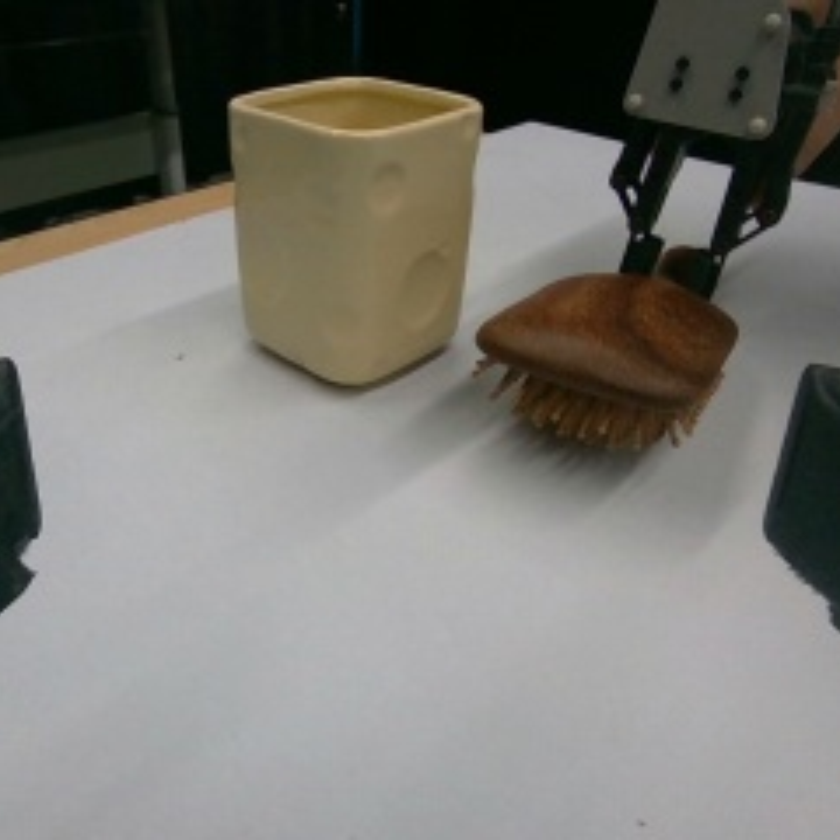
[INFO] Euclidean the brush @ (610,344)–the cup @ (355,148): 11.2 cm
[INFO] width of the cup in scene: 9.7 cm
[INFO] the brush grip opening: 8.5 cm
